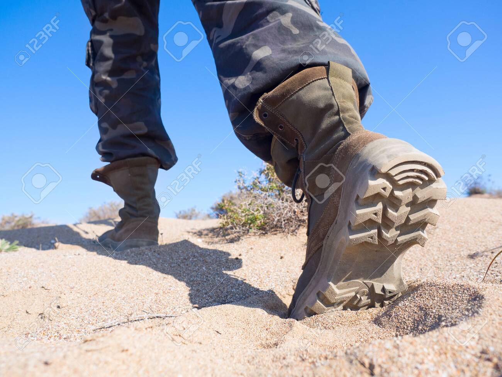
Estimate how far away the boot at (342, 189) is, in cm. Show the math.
Endpoints: (329, 61), (373, 308)
Actual size ≈ 34.9 cm
Apparent size = √((373 - 329)² + (308 - 61)²) = 251 px
Focal length ≈ 350 px
Depth = focal length × actual size / apparent size = 350 × 34.9 / 251 = 48.7 cm
